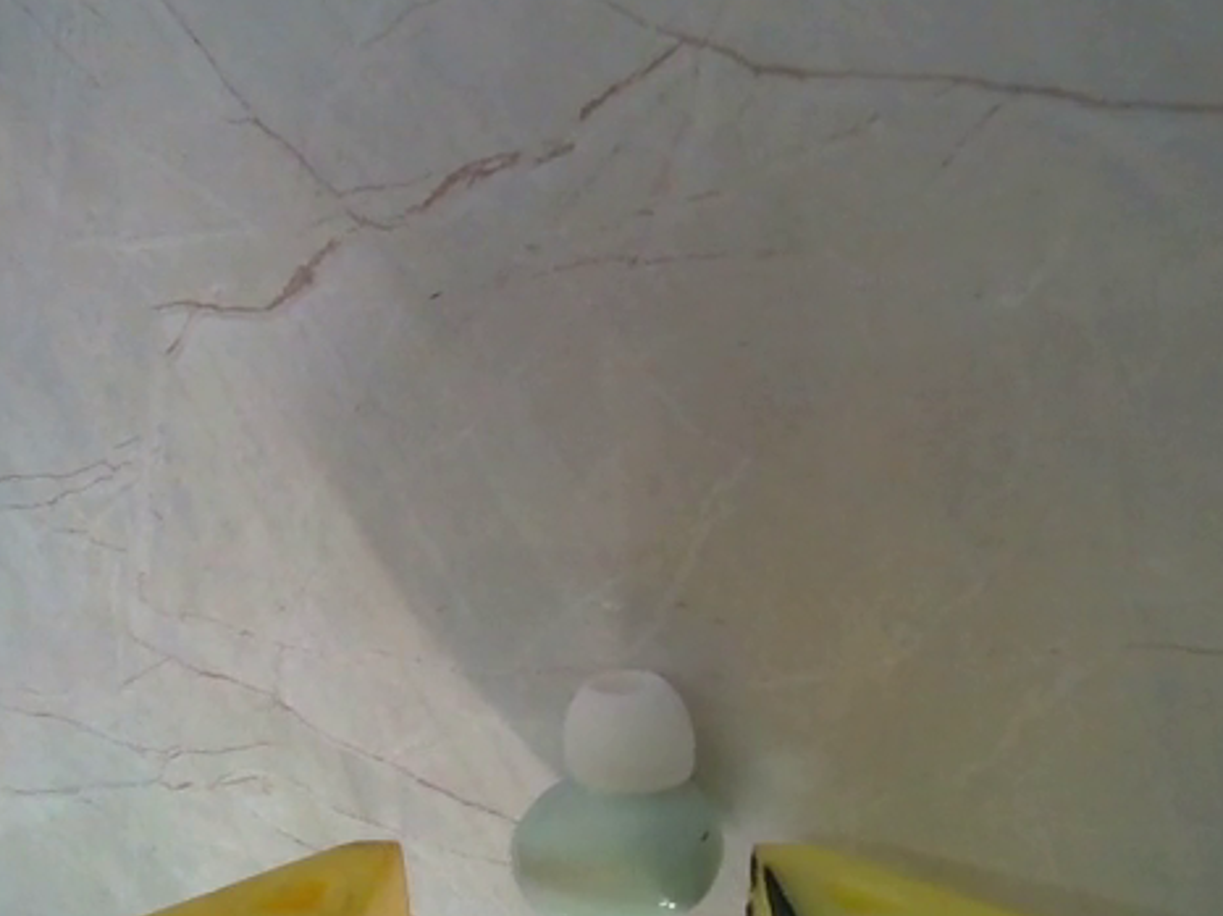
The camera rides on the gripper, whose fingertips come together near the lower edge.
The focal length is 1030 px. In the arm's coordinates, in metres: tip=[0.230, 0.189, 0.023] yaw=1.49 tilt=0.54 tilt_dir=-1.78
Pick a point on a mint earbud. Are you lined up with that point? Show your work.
Mint earbud: at (620, 820)
Spot straight below the gripper: (582, 889)
Offset right in the picture ≈ 0.002 m
Offset up in the picture ≈ 0.007 m
Picture right, in the arm's axes = (cos(yaw), sin(yaw)) = (cos(1.49), sin(1.49)) = (0.081, 0.997)
Picture up, in the arm's axes = (-sin(yaw), cos(yaw)) = (-0.997, 0.081)
Move = offset right · picture right + offset up · picture up = 0.002 · (0.081, 0.997) + 0.007 · (-0.997, 0.081) = (-0.007, 0.003) m
Goal = tip + move = (0.230, 0.189) + (-0.007, 0.003) = (0.223, 0.192) m
Length of the move = √((-0.007)² + 0.003²) = 0.008 m
Lined up (within 0.02 m)? 0.008 < 0.02, so yes
